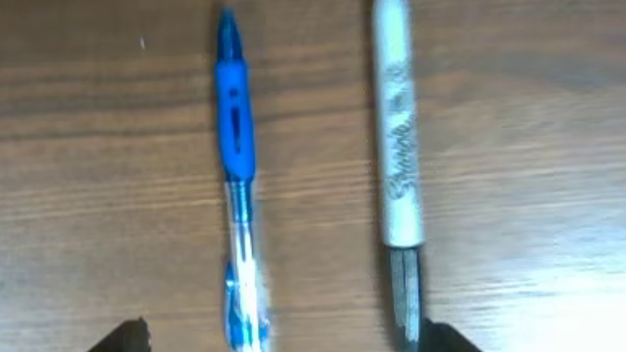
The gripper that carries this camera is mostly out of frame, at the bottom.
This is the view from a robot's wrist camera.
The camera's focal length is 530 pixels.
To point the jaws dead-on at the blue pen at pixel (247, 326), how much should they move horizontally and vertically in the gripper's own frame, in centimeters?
Left 1.5 cm and down 6.9 cm

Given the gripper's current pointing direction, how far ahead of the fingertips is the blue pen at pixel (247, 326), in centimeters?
Around 8.0 cm

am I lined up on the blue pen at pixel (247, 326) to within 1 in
No

